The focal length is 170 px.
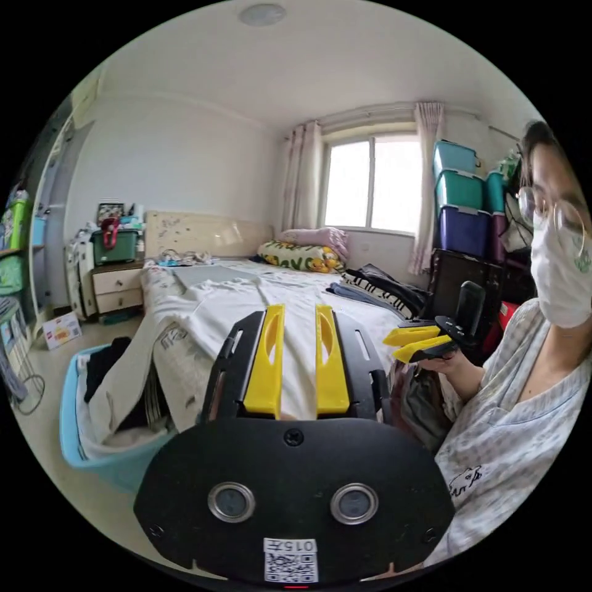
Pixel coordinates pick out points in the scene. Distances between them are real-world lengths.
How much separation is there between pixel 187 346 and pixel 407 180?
3920 mm

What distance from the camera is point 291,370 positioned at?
0.373 m

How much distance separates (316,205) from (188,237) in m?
2.812

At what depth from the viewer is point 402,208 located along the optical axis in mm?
2597

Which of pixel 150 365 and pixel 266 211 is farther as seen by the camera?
pixel 266 211

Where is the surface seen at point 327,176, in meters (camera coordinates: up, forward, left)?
(2.971, 3.475, -0.707)

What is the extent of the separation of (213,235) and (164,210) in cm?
116.6

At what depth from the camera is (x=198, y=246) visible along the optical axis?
304.0cm

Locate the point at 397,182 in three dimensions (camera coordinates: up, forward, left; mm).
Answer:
(2286, 2549, -1930)

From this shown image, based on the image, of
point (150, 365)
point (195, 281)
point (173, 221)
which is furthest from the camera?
point (173, 221)

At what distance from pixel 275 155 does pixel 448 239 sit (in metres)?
4.597

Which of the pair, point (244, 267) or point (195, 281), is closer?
point (195, 281)

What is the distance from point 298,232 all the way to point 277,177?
87.22 inches

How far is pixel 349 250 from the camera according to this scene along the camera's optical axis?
3.253 meters

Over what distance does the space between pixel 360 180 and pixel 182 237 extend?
12.561ft

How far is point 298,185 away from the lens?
11.630 ft

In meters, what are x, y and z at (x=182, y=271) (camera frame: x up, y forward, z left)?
(0.332, 1.670, 1.279)

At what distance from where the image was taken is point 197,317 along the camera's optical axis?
0.572 meters

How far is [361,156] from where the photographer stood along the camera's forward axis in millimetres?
2892

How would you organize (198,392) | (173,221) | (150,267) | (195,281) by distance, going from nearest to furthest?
(198,392) < (195,281) < (150,267) < (173,221)

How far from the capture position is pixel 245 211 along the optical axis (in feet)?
12.198

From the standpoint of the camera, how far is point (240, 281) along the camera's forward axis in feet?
3.920
